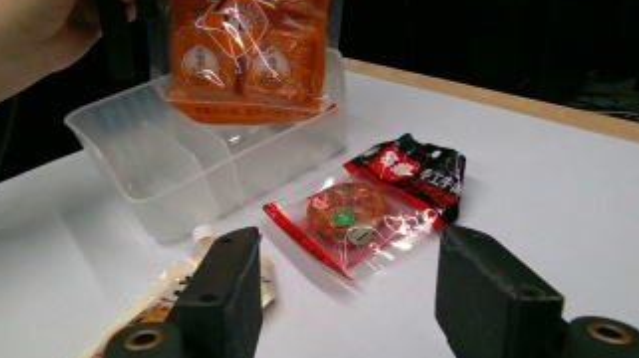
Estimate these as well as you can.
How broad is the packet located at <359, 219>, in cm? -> About 14.6 cm across.
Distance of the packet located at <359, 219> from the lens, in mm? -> That's 312 mm.
